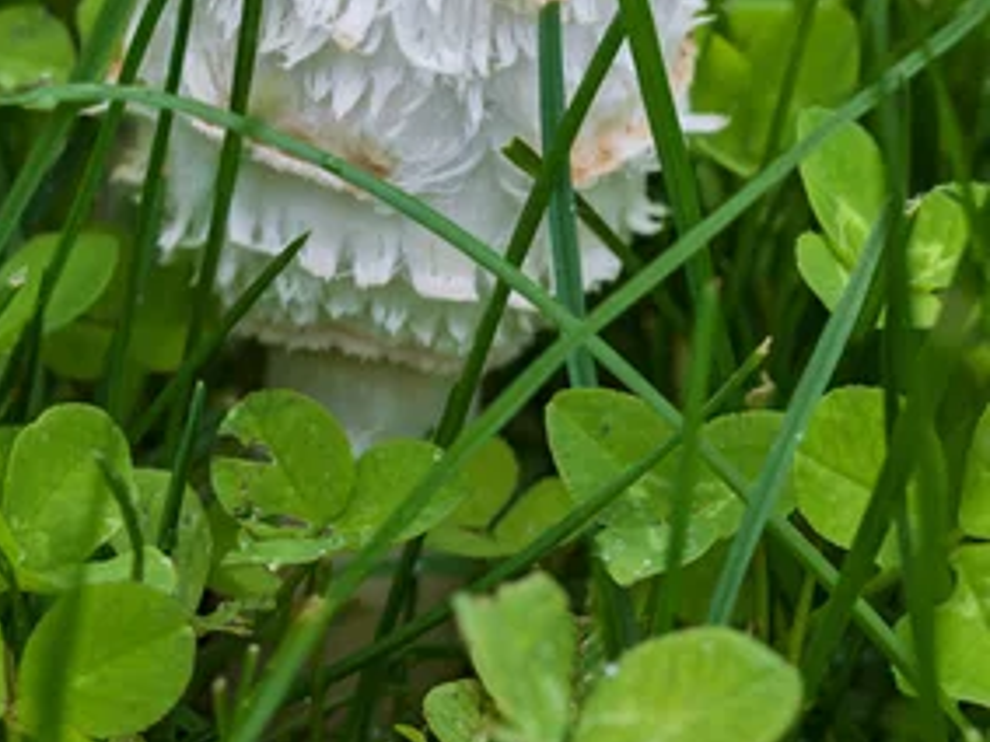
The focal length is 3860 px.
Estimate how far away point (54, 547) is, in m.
0.29
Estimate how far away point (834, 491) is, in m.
0.29
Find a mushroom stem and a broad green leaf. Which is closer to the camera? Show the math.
Mushroom stem: at (362, 393), depth: about 34.4 cm
Broad green leaf: at (652, 498), depth: about 29.8 cm
Comparison: 29.8 < 34.4
Answer: broad green leaf
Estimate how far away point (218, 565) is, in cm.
30.8
